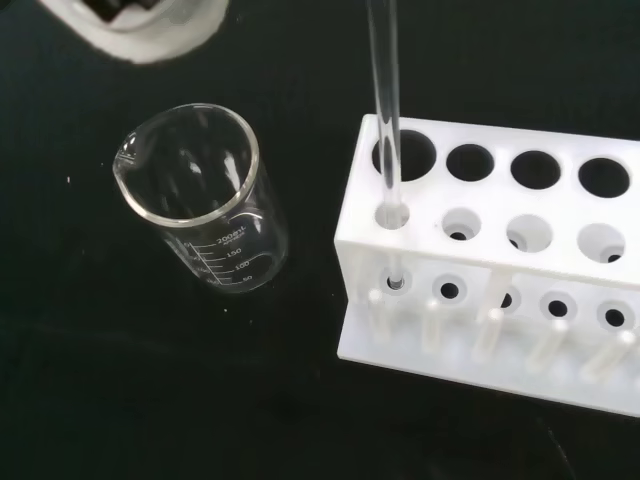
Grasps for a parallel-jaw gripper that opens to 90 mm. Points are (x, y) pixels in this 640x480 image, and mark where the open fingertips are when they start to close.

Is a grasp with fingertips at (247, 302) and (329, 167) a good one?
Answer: No

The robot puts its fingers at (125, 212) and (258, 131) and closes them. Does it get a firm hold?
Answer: Yes

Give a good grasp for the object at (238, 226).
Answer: [[129, 238], [283, 151]]

